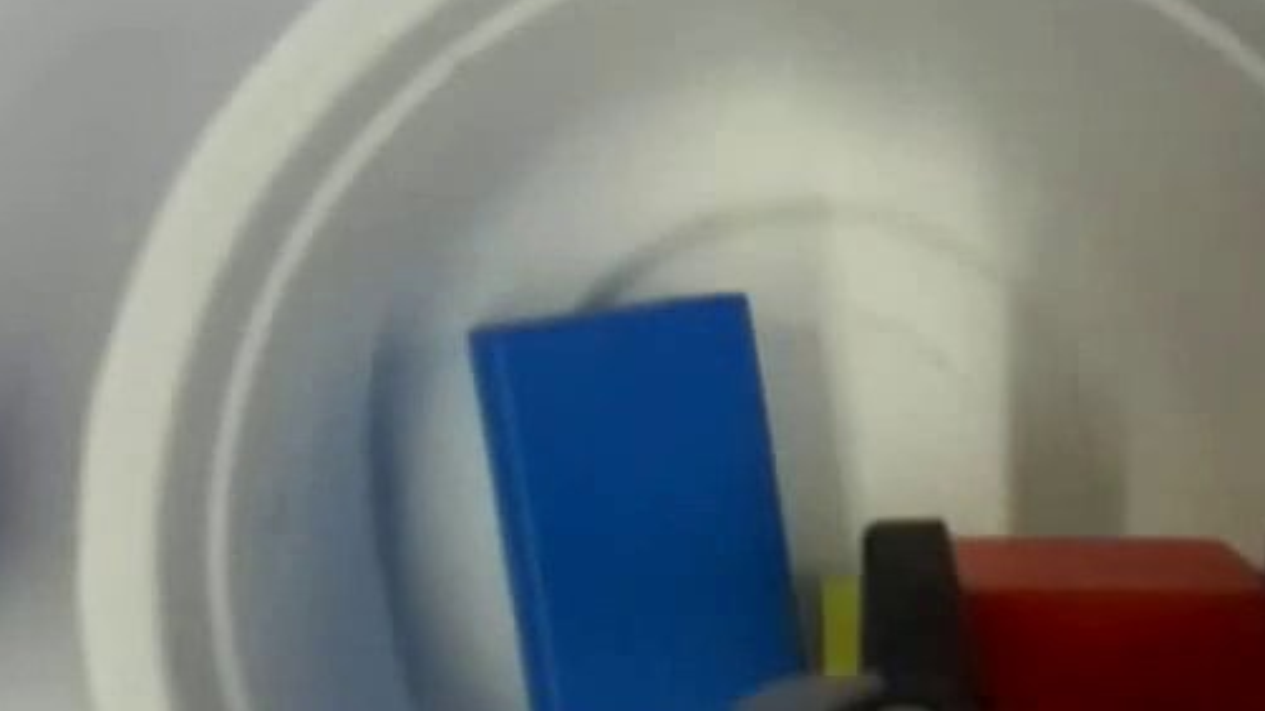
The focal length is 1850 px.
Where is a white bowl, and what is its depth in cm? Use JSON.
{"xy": [850, 46], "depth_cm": 21.3}
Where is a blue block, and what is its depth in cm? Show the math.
Position in the image: (616, 392)
Endpoints: (508, 557), (779, 514)
Apparent span = sqrt((779 - 508)^2 + (557 - 514)^2) = 274 px
True span ≈ 3.3 cm
Distance from the camera = focal length * true span / apparent span = 1850 * 3.3 / 274 = 22.3 cm
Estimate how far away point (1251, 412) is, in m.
0.231
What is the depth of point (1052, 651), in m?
0.156
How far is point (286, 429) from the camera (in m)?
0.211
